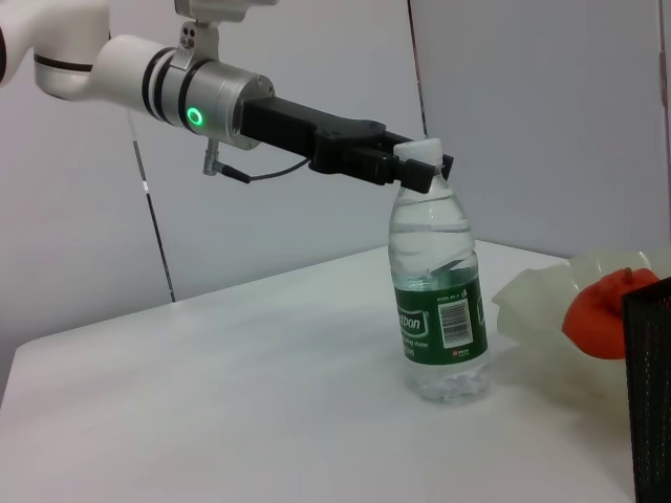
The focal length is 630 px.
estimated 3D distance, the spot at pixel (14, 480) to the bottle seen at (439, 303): 31.7 centimetres
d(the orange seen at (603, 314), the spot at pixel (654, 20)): 29.1 centimetres
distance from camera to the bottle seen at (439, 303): 41.9 centimetres
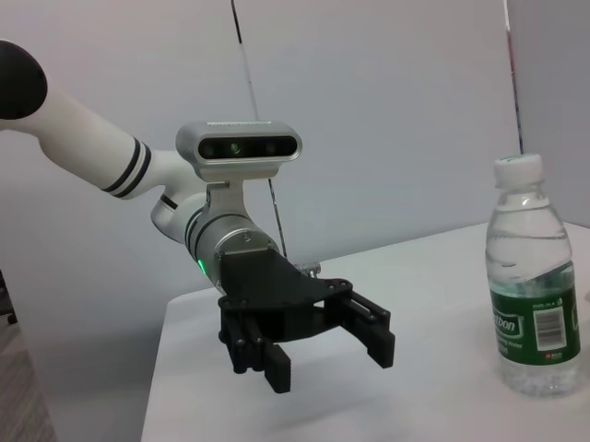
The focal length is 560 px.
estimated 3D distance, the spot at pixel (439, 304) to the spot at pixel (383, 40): 41.9 centimetres
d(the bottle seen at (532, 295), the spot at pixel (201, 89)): 58.0 centimetres
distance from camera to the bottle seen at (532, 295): 40.0 centimetres
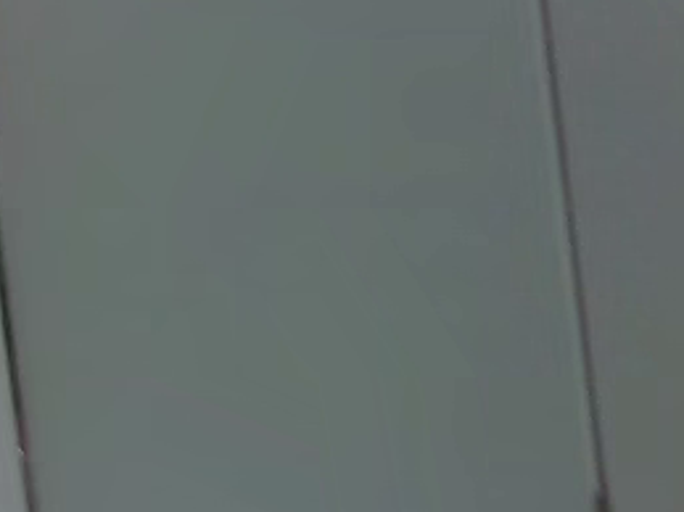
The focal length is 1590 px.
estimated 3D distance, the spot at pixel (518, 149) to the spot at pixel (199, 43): 19.2 centimetres
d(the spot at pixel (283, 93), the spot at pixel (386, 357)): 11.2 centimetres
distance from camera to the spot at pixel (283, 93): 62.3 centimetres
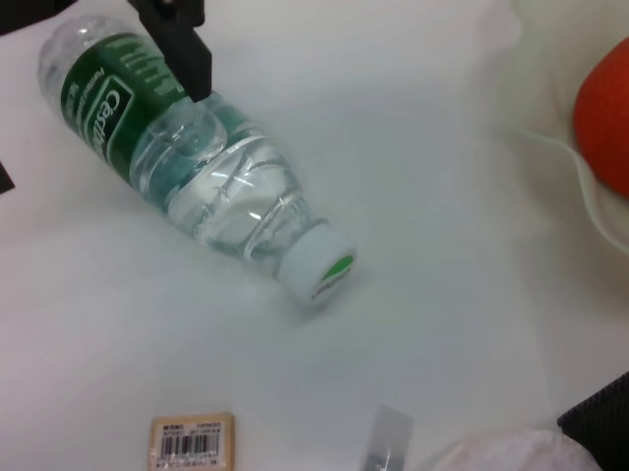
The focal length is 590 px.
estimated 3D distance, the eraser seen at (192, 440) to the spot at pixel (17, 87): 23.3 centimetres
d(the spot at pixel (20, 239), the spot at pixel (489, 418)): 23.4 centimetres
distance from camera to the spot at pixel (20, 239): 29.5 centimetres
